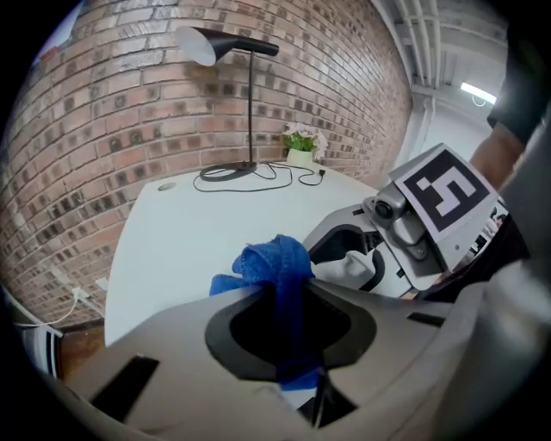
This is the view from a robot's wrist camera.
Q1. Estimate the camera's range to the blue cloth at [271, 258]. In meters, please.
A1. 0.101

Q2. Tell me how far into the scene point [287, 99] sits, measured from the camera. In meters, please.
A2. 0.457

Q3. For this image, determine the depth of point [179, 263]. In meters, please.
A3. 0.141

Q4. Estimate the distance that separates the blue cloth at [271, 258] and point [273, 250]. In meters, please.
A4. 0.008

Q5. Need the closer of point [273, 250] and point [341, 133] to the camera.
A5. point [273, 250]

